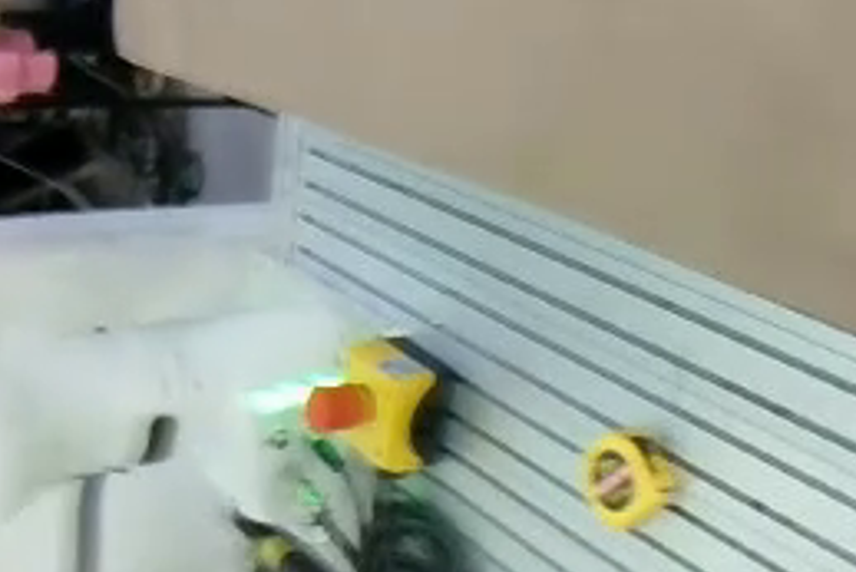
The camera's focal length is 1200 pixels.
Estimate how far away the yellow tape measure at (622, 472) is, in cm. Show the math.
Real size ~ 5.6 cm
Opposite edges: (602, 441), (649, 513)
Apparent size = sqrt((649 - 602)**2 + (513 - 441)**2) = 86 px
Distance = focal length * real size / apparent size = 1200 * 5.6 / 86 = 78.1 cm
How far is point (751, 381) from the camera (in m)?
0.681
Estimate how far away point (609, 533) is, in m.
0.788
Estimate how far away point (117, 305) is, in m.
2.050
